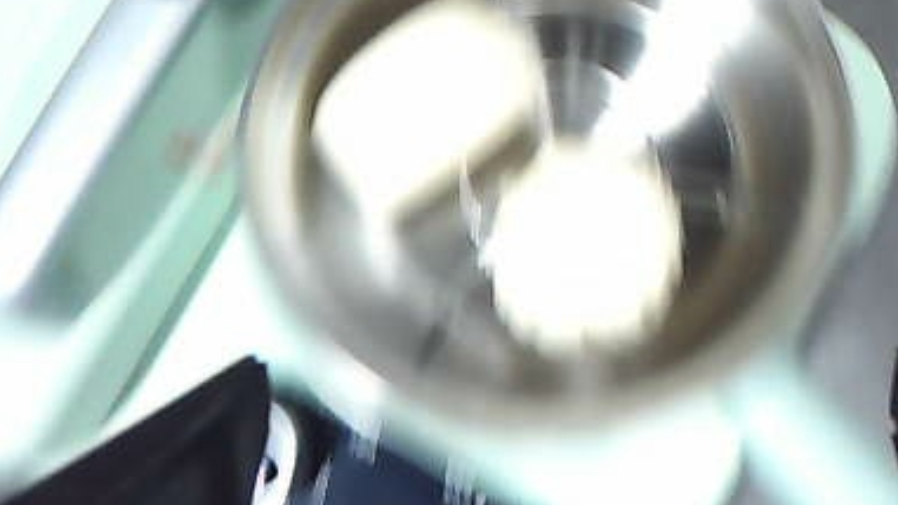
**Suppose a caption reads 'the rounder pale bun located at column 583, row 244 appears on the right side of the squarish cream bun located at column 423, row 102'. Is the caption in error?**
no

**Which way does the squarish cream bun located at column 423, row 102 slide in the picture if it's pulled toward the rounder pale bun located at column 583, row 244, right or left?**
right

